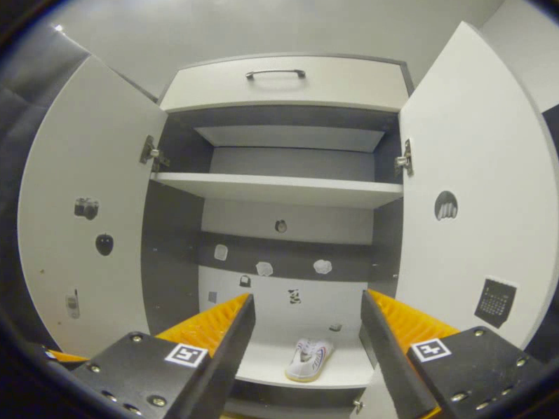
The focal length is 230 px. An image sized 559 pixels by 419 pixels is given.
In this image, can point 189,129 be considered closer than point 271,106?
No

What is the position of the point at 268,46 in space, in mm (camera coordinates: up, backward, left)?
(1239, -1147, 113)

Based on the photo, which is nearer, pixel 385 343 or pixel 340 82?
pixel 385 343

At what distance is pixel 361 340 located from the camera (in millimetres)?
503

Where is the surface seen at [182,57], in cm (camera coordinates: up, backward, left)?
(122.9, -117.0, 75.3)

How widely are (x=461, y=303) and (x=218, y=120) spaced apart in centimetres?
48.5

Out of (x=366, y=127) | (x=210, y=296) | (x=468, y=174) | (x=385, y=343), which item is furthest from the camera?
(x=210, y=296)

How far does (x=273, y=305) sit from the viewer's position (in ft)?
1.92

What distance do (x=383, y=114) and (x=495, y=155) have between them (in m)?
0.24

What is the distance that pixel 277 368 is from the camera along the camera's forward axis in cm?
38.5

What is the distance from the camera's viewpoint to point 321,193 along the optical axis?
1.210 ft

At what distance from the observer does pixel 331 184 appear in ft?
1.05

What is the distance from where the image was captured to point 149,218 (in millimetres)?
398

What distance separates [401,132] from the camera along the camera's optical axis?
0.971ft

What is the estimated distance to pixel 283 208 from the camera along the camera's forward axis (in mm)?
621

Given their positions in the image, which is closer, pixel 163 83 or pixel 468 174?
pixel 468 174

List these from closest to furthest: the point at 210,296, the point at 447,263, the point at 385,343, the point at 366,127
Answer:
the point at 385,343 < the point at 447,263 < the point at 366,127 < the point at 210,296

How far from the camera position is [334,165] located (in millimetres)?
568

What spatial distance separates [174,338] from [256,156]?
57.4 cm

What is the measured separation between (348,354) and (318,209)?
45.4 centimetres

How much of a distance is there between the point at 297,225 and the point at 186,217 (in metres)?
0.29

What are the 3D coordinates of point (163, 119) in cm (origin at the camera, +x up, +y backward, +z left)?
(19.9, -37.7, 23.8)

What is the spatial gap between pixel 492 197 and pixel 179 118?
0.51 metres
